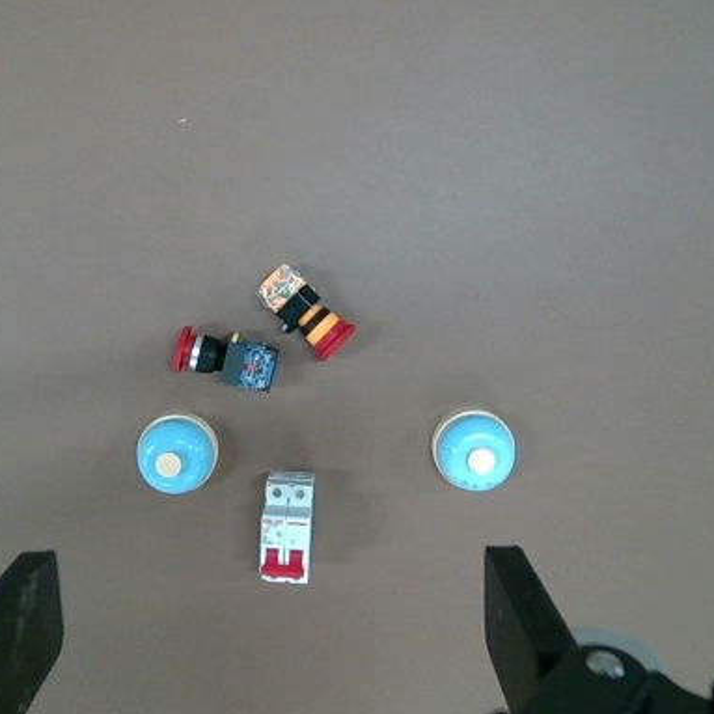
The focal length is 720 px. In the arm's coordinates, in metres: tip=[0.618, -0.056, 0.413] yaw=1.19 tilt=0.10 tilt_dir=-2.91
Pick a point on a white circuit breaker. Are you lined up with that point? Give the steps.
White circuit breaker: at (288, 487)
Where the gripper would land: (329, 358)
Error right in the image ~ -0.032 m
Error up in the image ~ -0.097 m
Image right, in the arm's axes = (cos(yaw), sin(yaw)) = (cos(1.19), sin(1.19)) = (0.372, 0.928)
Image up, in the arm's axes = (-sin(yaw), cos(yaw)) = (-0.928, 0.372)
Move = error right * image right + error up * image up = -0.032 * (0.372, 0.928) + (-0.097) * (-0.928, 0.372) = (0.078, -0.066) m
Goal = tip + move = (0.618, -0.056) + (0.078, -0.066) = (0.696, -0.122) m
Distance to move = sqrt(0.078**2 + (-0.066)**2) = 0.102 m
Lined up (within 0.02 m)? 0.102 >= 0.02, so no
